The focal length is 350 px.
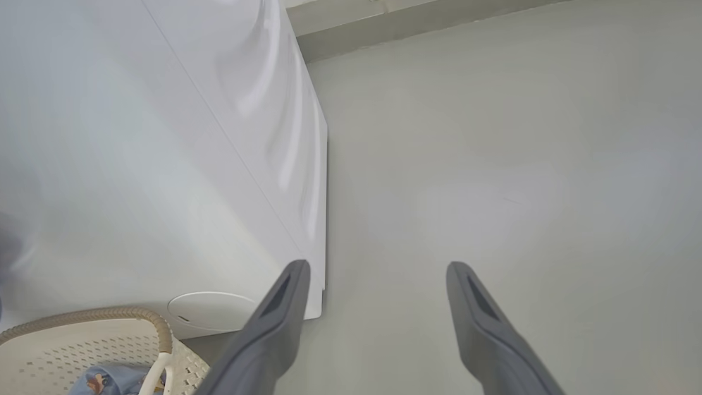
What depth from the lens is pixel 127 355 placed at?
404mm

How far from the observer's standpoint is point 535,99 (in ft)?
2.029

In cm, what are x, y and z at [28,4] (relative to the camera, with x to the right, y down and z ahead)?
(-14.5, -8.7, 15.6)

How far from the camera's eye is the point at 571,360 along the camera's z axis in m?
0.329

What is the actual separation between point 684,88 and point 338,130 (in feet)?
1.994

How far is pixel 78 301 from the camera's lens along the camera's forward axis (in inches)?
14.00

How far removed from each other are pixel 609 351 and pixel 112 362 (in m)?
0.566

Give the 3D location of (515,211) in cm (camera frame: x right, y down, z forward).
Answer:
(22.9, 2.0, 47.1)

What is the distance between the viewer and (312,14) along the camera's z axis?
0.905 meters

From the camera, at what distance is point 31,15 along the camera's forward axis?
160mm

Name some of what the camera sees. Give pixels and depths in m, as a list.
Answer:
- wall skirting [481,4]: 0.806 m
- basket [23,369]: 0.392 m

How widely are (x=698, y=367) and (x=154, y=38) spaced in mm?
521

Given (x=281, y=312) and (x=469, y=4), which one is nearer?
(x=281, y=312)

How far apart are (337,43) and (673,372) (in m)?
0.847

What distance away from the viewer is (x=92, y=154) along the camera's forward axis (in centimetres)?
21.9

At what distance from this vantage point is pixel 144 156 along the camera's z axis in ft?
0.725

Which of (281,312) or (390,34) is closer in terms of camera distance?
(281,312)

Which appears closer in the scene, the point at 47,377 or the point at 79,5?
the point at 79,5
